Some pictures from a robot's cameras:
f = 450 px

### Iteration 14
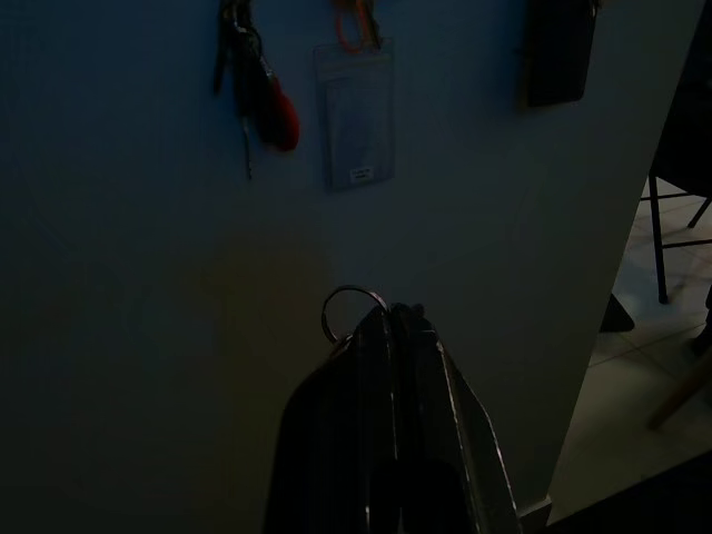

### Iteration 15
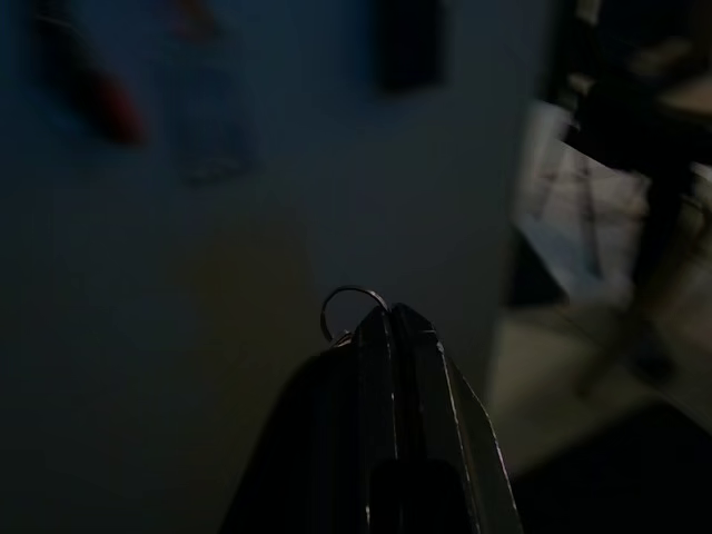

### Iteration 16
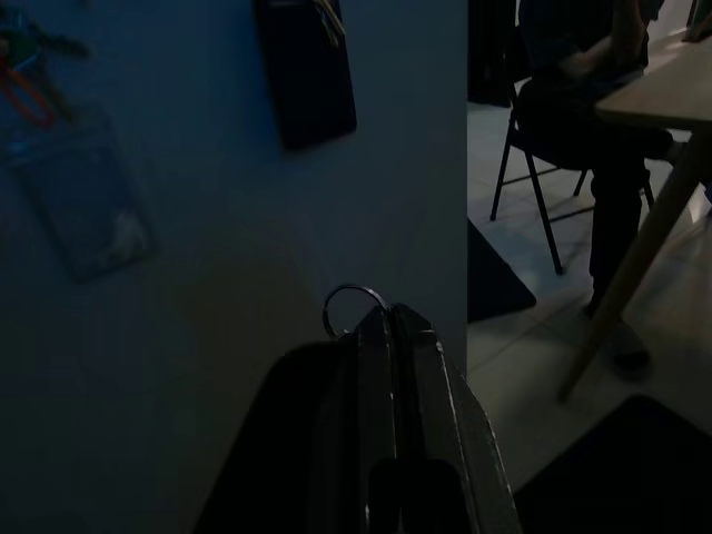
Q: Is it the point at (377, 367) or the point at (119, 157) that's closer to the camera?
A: point at (377, 367)
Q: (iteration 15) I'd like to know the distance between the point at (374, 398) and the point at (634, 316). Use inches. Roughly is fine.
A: 40
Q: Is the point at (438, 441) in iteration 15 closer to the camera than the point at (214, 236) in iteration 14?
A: yes
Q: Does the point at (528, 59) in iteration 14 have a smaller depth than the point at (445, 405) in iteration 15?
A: no
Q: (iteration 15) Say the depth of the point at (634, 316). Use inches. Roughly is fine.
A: 35
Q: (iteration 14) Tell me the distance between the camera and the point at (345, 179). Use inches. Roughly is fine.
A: 12
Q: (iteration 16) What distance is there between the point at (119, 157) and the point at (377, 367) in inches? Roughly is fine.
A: 10
